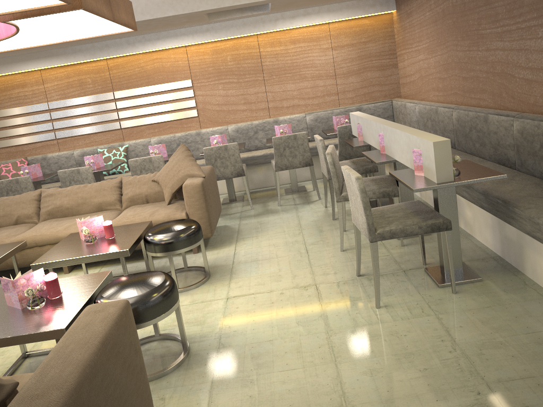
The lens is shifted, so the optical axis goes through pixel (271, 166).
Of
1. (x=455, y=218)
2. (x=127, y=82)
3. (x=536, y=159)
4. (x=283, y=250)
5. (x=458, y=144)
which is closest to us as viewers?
(x=455, y=218)

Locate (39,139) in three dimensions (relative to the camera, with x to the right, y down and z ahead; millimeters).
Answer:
(-3180, -370, 6427)

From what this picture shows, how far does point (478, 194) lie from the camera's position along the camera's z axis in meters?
3.04

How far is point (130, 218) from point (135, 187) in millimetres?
471

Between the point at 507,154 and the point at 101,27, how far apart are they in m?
3.06

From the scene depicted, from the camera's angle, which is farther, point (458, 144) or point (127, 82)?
point (127, 82)

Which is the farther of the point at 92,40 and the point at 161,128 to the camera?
the point at 161,128

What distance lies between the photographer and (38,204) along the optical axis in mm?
4469

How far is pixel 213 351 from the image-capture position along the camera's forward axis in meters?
2.47

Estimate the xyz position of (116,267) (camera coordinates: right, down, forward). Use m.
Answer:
(-1.32, 0.86, 4.00)

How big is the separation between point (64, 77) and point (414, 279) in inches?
210

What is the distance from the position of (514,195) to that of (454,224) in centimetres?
38

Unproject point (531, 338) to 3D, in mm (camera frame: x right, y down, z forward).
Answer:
(1195, 792, 2154)

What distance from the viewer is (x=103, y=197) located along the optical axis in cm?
438

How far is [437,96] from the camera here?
16.7 feet

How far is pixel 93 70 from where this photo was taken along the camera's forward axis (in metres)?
6.29

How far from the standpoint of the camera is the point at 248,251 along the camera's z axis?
3866 millimetres

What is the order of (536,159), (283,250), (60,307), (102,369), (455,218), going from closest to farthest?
(102,369)
(60,307)
(455,218)
(536,159)
(283,250)

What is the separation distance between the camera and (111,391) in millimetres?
1452

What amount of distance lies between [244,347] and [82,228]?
158 centimetres

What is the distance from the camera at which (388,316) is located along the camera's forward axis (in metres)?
2.54

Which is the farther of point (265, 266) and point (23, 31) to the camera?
point (265, 266)

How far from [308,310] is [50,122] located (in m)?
5.09
